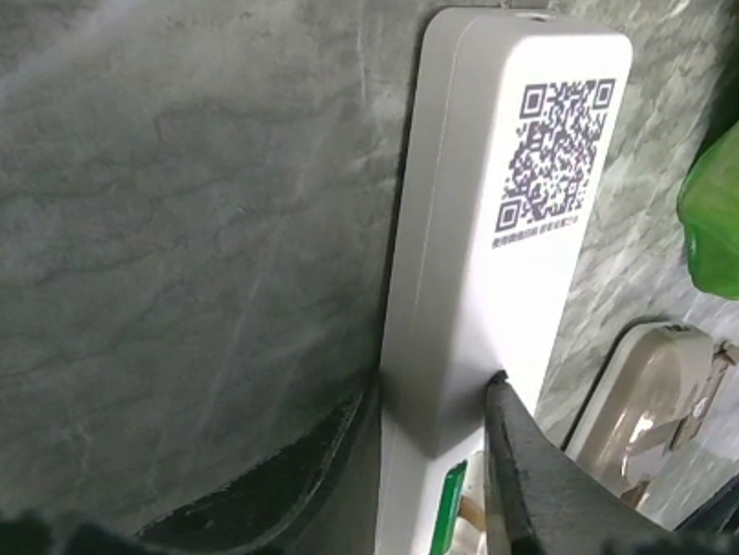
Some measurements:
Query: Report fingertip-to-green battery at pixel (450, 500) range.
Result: 0.027 m.
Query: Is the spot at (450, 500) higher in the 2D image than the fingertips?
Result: No.
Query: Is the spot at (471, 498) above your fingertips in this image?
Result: No.
